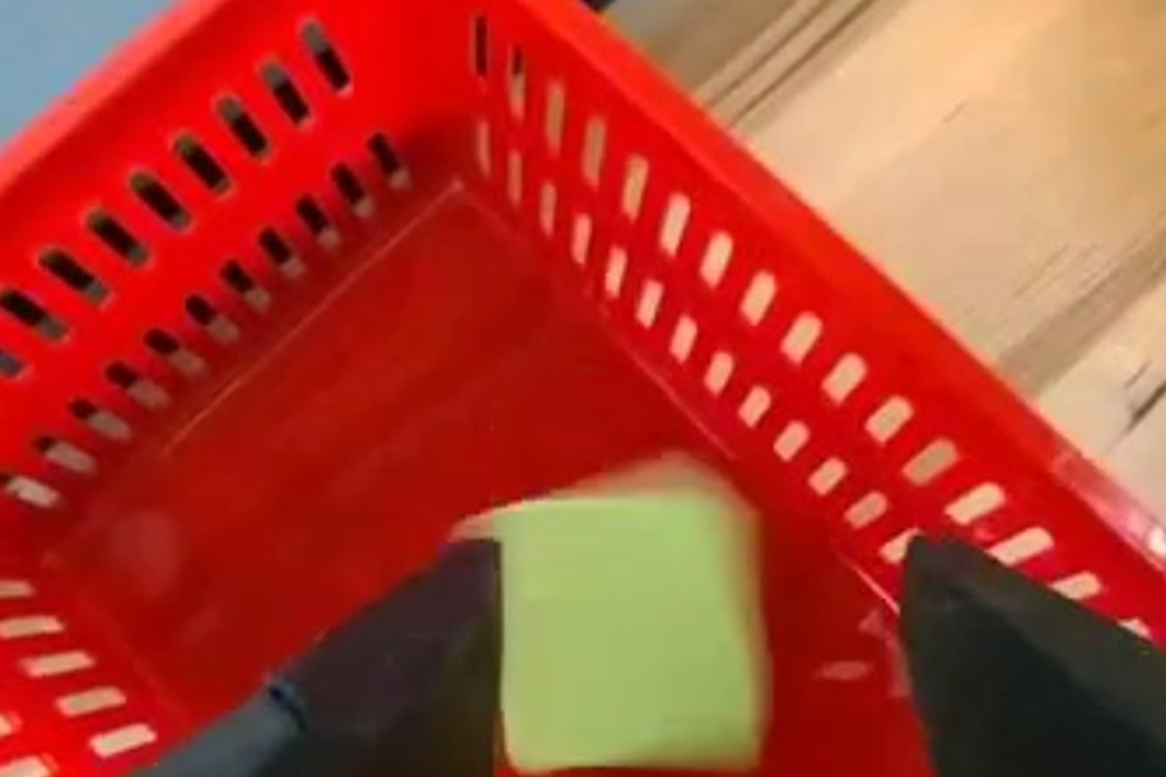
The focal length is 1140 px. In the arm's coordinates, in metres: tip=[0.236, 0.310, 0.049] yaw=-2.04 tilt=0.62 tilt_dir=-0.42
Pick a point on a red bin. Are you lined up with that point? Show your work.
Red bin: at (12, 460)
Where the gripper would land if lowered straight down: (711, 610)
Error right in the image ≈ -0.094 m
Error up in the image ≈ 0.022 m
Image right, in the arm's axes = (cos(yaw), sin(yaw)) = (cos(-2.04), sin(-2.04)) = (-0.452, -0.892)
Image up, in the arm's axes = (-sin(yaw), cos(yaw)) = (0.892, -0.452)
Move = error right · image right + error up · image up = -0.094 · (-0.452, -0.892) + 0.022 · (0.892, -0.452) = (0.062, 0.074) m
Target = tip + move = (0.236, 0.310) + (0.062, 0.074) = (0.298, 0.384) m
Length of the move = √(0.062² + 0.074²) = 0.097 m
Lined up (within 0.02 m)? 0.097 ≥ 0.02, so no
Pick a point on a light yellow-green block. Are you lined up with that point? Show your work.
Light yellow-green block: at (614, 631)
Where the gripper would land if lowered straight down: (711, 610)
Error right in the image ≈ -0.010 m
Error up in the image ≈ -0.003 m
Image right, in the arm's axes = (cos(yaw), sin(yaw)) = (cos(-2.04), sin(-2.04)) = (-0.452, -0.892)
Image up, in the arm's axes = (-sin(yaw), cos(yaw)) = (0.892, -0.452)
Move = error right · image right + error up · image up = -0.010 · (-0.452, -0.892) + (-0.003) · (0.892, -0.452) = (0.002, 0.010) m
Target = tip + move = (0.236, 0.310) + (0.002, 0.010) = (0.238, 0.320) m
Length of the move = √(0.002² + 0.010²) = 0.010 m
Lined up (within 0.02 m)? 0.010 < 0.02, so yes
